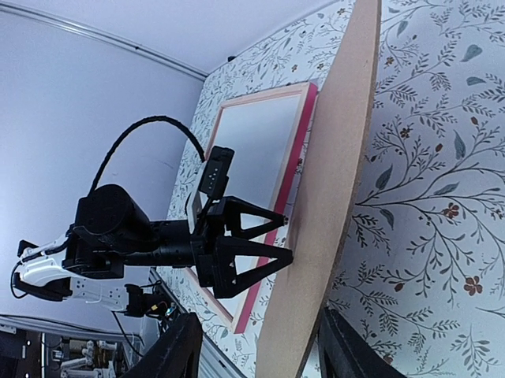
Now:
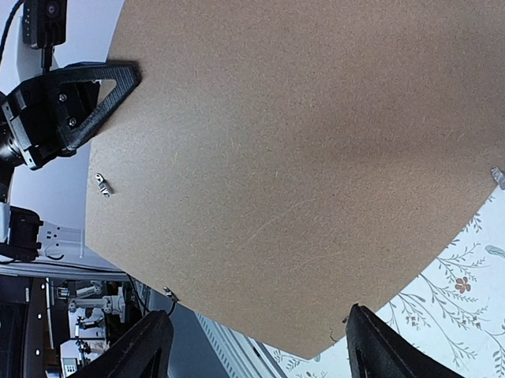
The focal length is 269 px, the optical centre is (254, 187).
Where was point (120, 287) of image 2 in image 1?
[110, 361]
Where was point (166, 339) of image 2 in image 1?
on the gripper
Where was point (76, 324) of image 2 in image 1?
out of view
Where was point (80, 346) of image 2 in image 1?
out of view
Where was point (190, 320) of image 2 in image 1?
hidden
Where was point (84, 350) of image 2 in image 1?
out of view
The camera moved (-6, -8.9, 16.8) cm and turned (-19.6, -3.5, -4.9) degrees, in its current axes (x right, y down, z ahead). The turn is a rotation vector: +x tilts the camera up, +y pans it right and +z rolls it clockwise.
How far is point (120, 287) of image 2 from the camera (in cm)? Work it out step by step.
Same point in image 1: (110, 361)
Lens distortion: too large to triangulate
Depth by eye ≈ 133.7 cm
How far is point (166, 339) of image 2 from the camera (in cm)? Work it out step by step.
Same point in image 1: it moves with the camera, so can't triangulate
Depth by eye ≈ 8.9 cm
